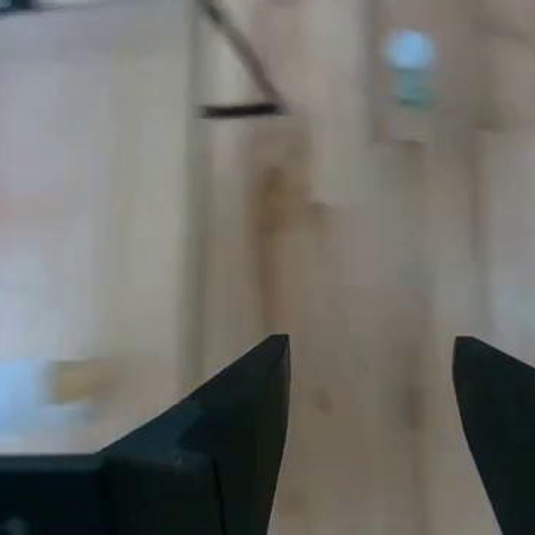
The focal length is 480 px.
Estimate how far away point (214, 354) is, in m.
0.39
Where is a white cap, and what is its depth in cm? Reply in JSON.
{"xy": [409, 49], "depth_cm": 31.9}
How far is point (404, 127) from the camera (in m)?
0.38
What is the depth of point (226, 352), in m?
0.39
